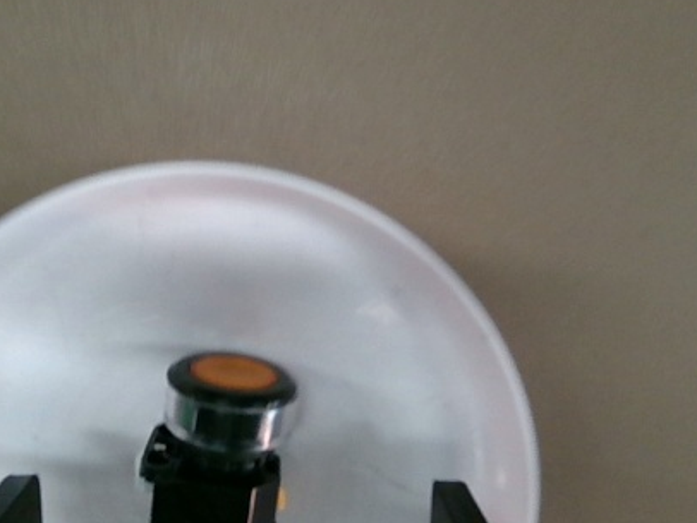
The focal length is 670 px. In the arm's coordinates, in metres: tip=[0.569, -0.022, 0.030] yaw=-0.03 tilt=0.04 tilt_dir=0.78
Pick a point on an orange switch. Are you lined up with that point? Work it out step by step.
Orange switch: at (217, 506)
Spot straight below the gripper: (243, 481)
Offset right in the picture ≈ -0.007 m
Offset up in the picture ≈ -0.007 m
Picture right, in the arm's axes = (cos(yaw), sin(yaw)) = (cos(-0.03), sin(-0.03)) = (1.000, -0.030)
Picture up, in the arm's axes = (-sin(yaw), cos(yaw)) = (0.030, 1.000)
Move = offset right × picture right + offset up × picture up = -0.007 × (1.000, -0.030) + (-0.007) × (0.030, 1.000) = (-0.007, -0.007) m
Target = tip + move = (0.569, -0.022) + (-0.007, -0.007) = (0.562, -0.029) m
Length of the move = √((-0.007)² + (-0.007)²) = 0.010 m
Lined up (within 0.02 m)? 0.010 < 0.02, so yes
